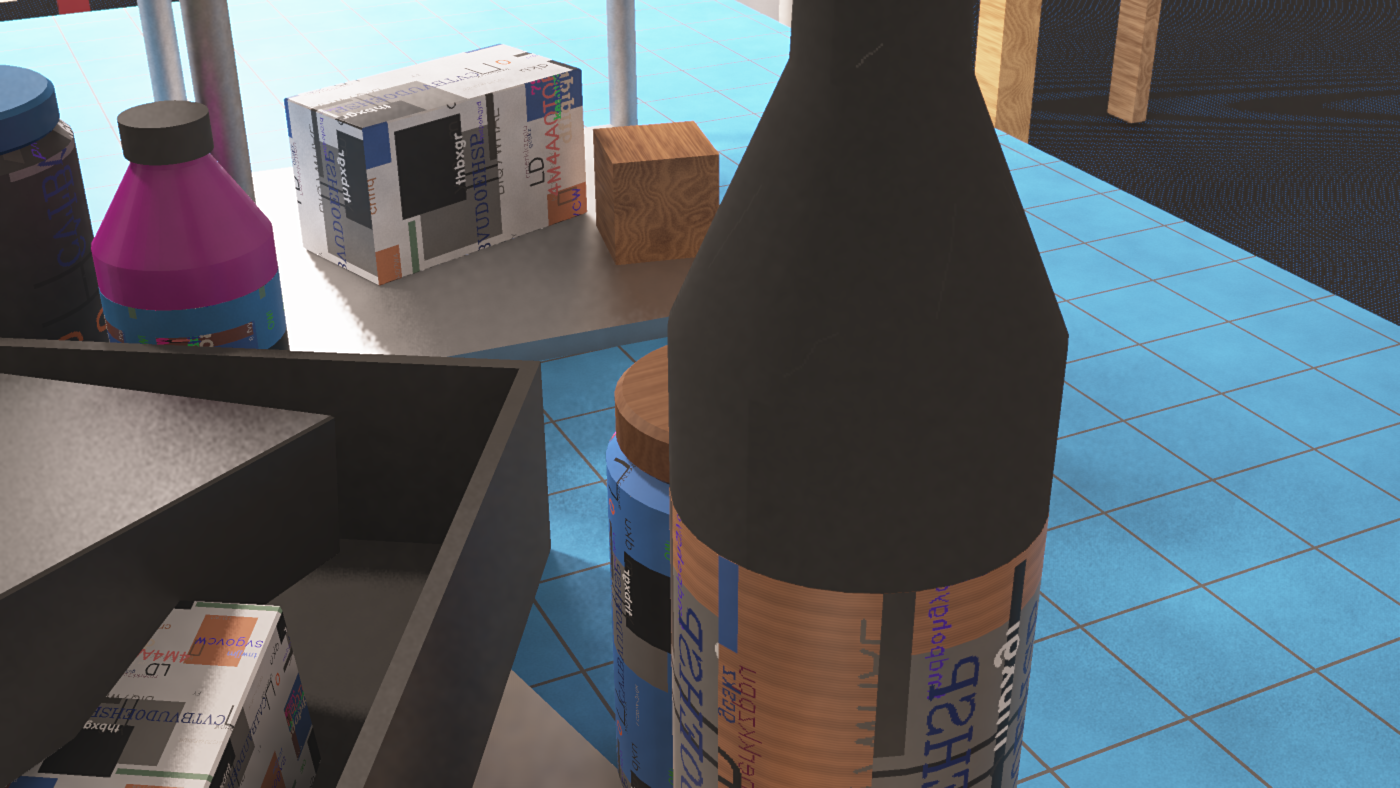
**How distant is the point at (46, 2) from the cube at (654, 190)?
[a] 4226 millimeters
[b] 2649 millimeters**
[a]

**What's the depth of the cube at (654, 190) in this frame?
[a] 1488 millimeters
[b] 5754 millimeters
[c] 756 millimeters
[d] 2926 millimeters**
[c]

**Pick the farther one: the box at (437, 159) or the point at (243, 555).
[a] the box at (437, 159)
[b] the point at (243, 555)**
[a]

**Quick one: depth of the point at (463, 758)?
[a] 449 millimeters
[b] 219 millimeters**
[a]

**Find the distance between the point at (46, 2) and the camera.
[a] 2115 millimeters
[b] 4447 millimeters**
[b]

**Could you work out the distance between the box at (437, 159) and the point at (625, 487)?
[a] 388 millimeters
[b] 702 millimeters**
[a]

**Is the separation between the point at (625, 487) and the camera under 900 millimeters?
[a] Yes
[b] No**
[a]

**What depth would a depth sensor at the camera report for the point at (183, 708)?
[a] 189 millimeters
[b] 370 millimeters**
[b]

